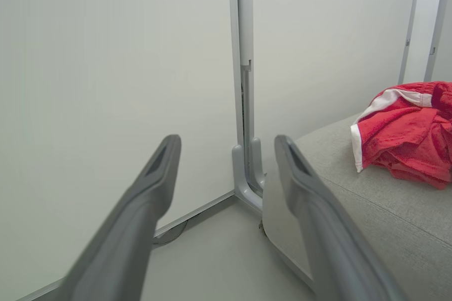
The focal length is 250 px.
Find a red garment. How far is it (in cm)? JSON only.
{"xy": [437, 130], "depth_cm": 35.4}
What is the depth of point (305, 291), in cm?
57.7
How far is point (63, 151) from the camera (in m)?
0.500
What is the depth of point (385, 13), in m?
1.125
